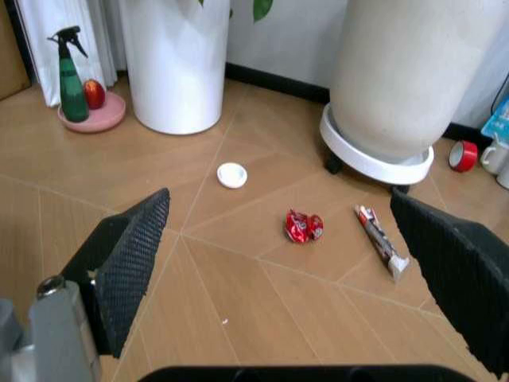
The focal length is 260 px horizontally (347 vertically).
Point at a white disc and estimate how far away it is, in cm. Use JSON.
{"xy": [233, 174], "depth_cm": 80.1}
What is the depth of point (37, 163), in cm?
73.7
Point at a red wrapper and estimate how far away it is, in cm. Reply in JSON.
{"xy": [304, 227], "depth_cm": 66.0}
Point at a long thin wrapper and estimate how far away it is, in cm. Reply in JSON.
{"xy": [382, 241], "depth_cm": 67.6}
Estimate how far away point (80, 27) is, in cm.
85.6
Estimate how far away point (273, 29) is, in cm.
118.0
